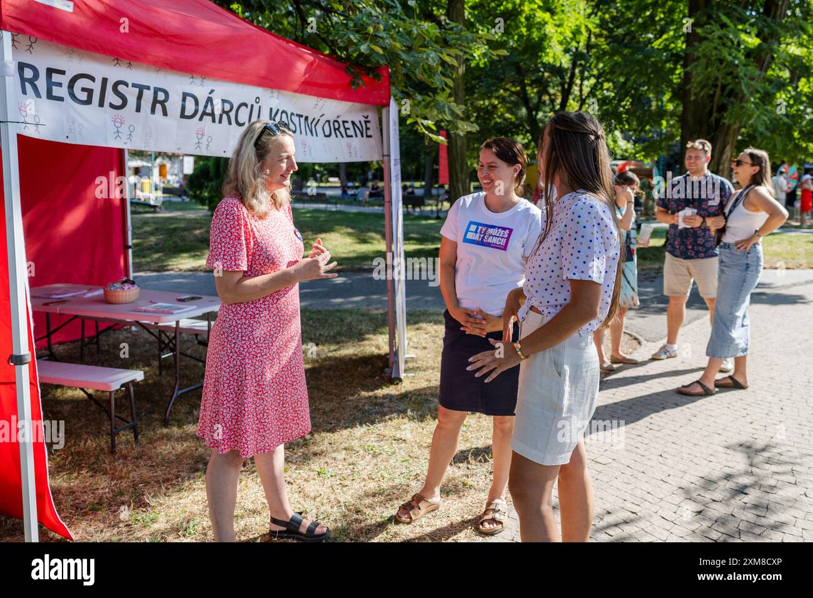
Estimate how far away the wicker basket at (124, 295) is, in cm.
562.1
